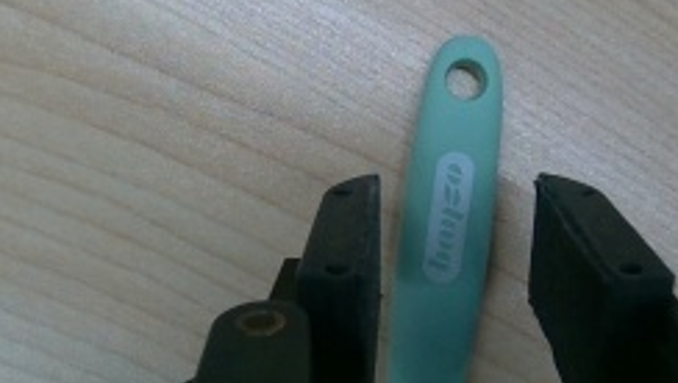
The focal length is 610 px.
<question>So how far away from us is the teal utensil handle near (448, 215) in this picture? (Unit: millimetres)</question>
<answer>117 millimetres.</answer>
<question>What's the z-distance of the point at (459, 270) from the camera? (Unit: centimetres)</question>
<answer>11.8 centimetres.</answer>
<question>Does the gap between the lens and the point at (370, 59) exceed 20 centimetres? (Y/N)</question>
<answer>N.</answer>
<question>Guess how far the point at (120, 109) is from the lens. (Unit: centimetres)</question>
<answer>12.4 centimetres.</answer>
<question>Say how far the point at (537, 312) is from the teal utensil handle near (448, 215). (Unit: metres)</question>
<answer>0.030 metres.</answer>
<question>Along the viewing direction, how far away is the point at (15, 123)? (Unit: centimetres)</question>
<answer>12.6 centimetres.</answer>
